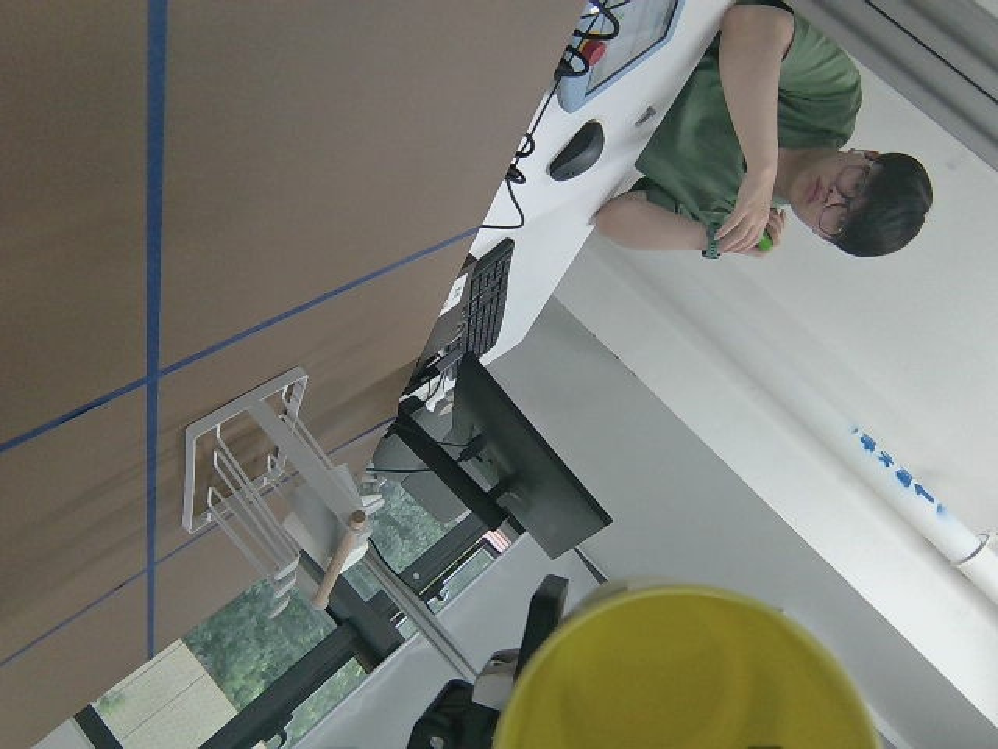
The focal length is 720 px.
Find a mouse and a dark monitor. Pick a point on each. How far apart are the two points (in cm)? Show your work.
Mouse: at (583, 149), depth ~ 111.0 cm
Dark monitor: at (532, 490), depth ~ 116.3 cm
Offset across the image ~ 53.7 cm
Depth offset = 116.3 - 111.0 = 5.3 cm
Total distance = sqrt(offset across the image**2 + depth offset**2) = sqrt(53.7**2 + 5.3**2) = 54.0 cm
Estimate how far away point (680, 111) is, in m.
1.407
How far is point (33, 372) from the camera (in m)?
0.462
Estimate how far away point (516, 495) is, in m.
1.263
